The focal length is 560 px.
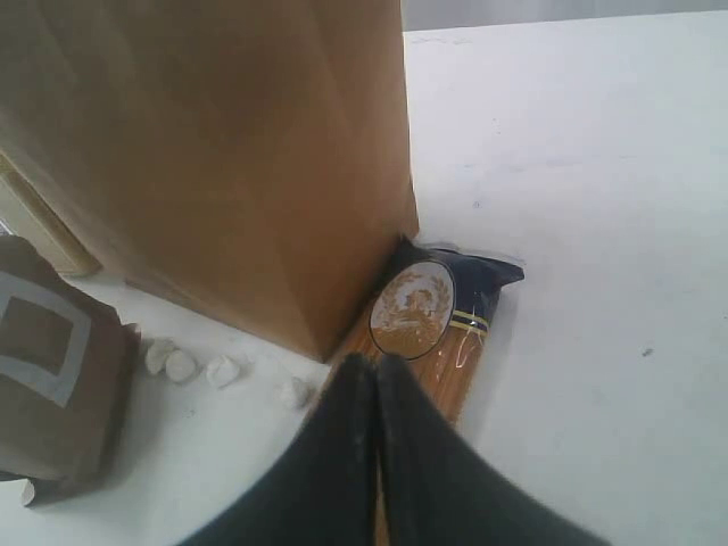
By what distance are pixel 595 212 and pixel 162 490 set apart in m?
0.35

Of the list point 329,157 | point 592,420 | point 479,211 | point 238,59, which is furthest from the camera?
point 479,211

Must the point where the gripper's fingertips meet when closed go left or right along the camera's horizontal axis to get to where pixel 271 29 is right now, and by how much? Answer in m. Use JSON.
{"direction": "left", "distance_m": 0.035}

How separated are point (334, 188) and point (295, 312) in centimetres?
8.1

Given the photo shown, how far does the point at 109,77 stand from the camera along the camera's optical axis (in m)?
0.22

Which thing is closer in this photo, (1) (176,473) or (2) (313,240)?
(2) (313,240)

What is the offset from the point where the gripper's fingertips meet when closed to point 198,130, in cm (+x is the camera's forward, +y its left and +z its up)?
(10.2, 6.6, 8.1)

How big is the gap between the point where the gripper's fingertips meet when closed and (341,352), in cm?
23.6

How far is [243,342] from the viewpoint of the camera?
0.40 m

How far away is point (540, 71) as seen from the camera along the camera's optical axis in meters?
0.57

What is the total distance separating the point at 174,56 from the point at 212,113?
24 millimetres

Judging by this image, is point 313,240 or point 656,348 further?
point 656,348

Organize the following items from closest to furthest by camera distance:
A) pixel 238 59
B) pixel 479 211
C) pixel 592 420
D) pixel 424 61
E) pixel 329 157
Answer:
pixel 238 59, pixel 329 157, pixel 592 420, pixel 479 211, pixel 424 61

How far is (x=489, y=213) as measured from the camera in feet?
1.45

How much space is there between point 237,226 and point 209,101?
72 mm

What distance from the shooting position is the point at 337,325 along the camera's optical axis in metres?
0.36

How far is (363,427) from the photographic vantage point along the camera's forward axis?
0.09m

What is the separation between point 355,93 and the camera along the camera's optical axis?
10.91 inches

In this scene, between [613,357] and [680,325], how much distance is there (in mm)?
47

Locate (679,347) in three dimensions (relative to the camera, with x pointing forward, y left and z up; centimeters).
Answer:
(33.3, -18.7, -5.7)

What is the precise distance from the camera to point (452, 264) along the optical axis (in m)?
0.37

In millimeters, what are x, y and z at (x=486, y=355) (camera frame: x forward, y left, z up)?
(356, -79, -67)

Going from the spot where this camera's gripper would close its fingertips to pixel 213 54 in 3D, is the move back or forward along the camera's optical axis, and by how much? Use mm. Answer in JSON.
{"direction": "forward", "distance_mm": 85}

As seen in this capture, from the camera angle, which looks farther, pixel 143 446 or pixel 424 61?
pixel 424 61

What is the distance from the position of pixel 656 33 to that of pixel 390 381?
1.972ft

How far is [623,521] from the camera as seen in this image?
10.91 inches

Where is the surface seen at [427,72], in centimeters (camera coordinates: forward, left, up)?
(61.3, -7.1, 19.4)
